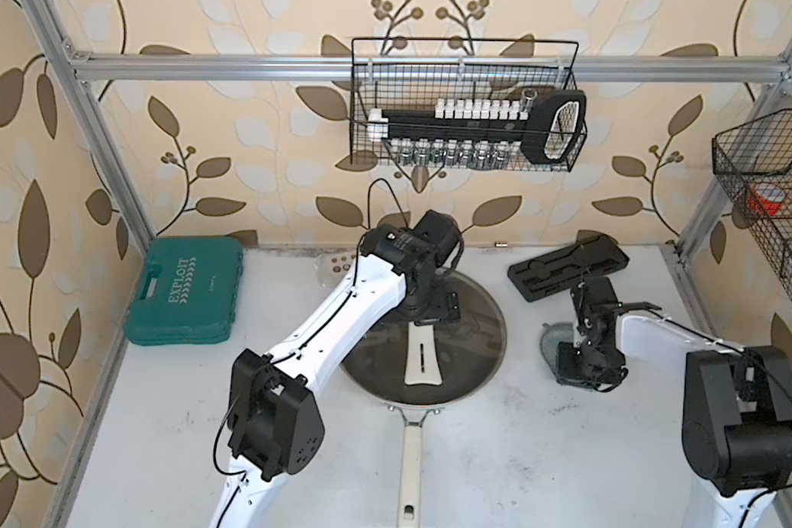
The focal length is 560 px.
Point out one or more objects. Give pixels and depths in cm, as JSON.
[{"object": "glass pot lid cream handle", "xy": [413, 366], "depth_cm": 87.1}, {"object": "cream frying pan dark interior", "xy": [414, 402], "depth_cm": 87.6}, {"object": "black white socket set holder", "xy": [457, 133], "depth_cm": 87.2}, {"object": "green plastic tool case", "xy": [191, 287], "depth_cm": 109.2}]
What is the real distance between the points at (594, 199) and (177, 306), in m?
0.863
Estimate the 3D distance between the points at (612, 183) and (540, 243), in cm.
19.7
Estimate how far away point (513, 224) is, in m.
1.219
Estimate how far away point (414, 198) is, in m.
1.169
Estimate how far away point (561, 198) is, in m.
1.162
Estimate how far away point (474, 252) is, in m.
1.227
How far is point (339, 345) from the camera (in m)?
0.593
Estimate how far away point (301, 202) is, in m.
1.173
